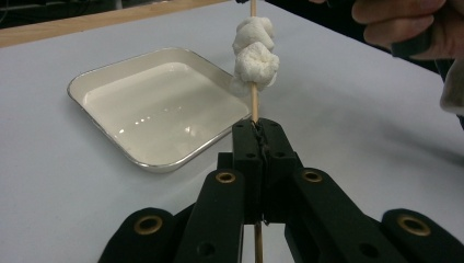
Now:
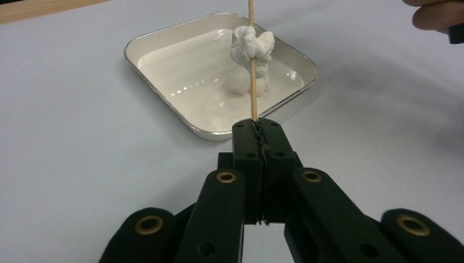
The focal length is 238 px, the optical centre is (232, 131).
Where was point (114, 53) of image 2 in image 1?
[57, 90]
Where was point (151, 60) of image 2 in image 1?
[98, 96]
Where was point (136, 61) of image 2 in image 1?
[80, 98]
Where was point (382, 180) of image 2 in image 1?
hidden
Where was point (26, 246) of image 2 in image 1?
out of view
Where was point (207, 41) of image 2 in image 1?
[156, 74]
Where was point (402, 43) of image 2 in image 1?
[336, 70]
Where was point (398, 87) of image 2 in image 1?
[334, 110]
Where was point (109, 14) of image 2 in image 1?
[54, 50]
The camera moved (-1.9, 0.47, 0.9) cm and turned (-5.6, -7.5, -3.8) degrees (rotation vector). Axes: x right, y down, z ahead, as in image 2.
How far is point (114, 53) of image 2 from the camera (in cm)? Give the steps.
In image 1: (57, 90)
Lens distortion: small
Corrected for the turn = (57, 90) rotated by (5.6, 7.5, 3.8) degrees = (101, 60)
Shift in x = 101 - 114 = -13 px
Pixels from centre = 101 - 232 = -131 px
Depth = (focal length * move right - pixels from centre * move ahead) / shift = (238 * (-1.9) - (-131) * 0.9) / (-13) = (-452.2 - (-117.9)) / (-13) = -334.3 / (-13) = 25.7 cm
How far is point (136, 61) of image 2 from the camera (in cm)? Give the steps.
In image 1: (80, 98)
Lens distortion: small
Corrected for the turn = (80, 98) rotated by (5.6, 7.5, 3.8) degrees = (121, 68)
Shift in x = 121 - 136 = -15 px
Pixels from centre = 121 - 232 = -111 px
Depth = (focal length * move right - pixels from centre * move ahead) / shift = (238 * (-1.9) - (-111) * 0.9) / (-15) = (-452.2 - (-99.9)) / (-15) = -352.3 / (-15) = 23.5 cm
